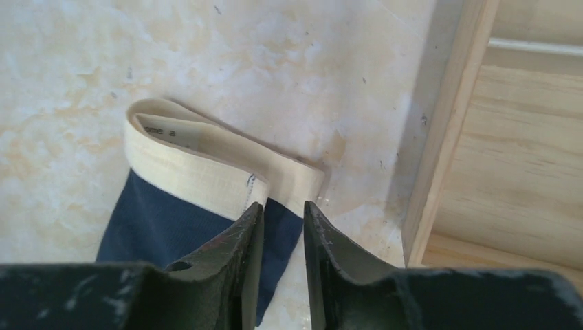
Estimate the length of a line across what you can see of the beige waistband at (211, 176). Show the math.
Real size: about 5.6 cm
Edge pixels: (198, 205), (232, 132)
Size in the image = sqrt((232 - 198)^2 + (205 - 132)^2) = 81 px
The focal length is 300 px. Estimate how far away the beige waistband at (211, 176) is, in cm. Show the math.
Distance = focal length * real size / size in the image = 300 * 5.6 / 81 = 20.7 cm
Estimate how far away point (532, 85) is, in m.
0.161
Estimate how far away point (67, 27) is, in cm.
24.6
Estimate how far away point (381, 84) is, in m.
0.186
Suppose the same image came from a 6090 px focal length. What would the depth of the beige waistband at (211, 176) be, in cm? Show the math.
Distance = focal length * real size / size in the image = 6090 * 5.6 / 81 = 421.0 cm
